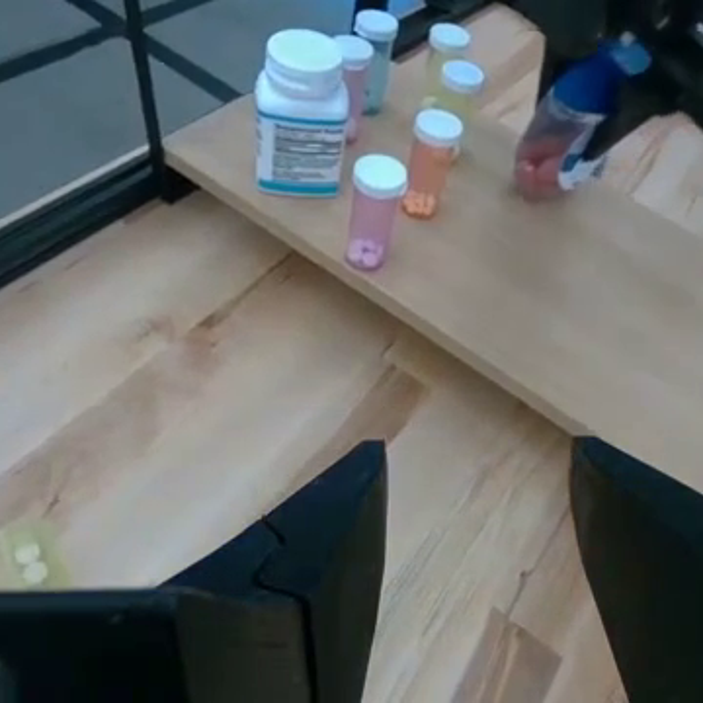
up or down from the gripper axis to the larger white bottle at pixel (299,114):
up
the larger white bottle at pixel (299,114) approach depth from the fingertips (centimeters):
25.8
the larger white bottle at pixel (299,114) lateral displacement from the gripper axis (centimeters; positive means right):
-7.4
